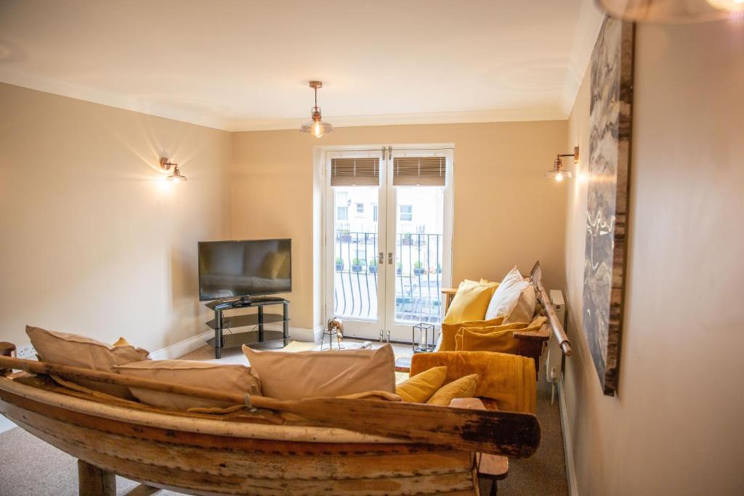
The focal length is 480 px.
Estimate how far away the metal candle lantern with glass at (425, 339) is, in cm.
522.3
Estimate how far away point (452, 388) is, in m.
2.053
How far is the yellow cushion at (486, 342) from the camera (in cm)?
268.4
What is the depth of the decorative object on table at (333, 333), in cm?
404.7
